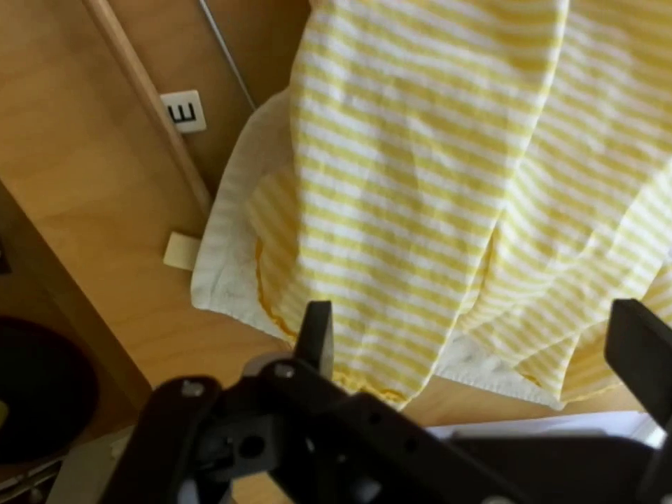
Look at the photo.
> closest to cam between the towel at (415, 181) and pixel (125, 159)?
The towel at (415, 181)
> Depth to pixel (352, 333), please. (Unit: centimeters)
About 22.1 cm
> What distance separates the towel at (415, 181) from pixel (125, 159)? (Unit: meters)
About 0.149 m
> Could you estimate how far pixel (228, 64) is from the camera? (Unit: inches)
About 9.9 in
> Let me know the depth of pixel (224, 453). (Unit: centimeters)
About 11.4 cm
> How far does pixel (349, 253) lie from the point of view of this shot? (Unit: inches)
About 8.1 in
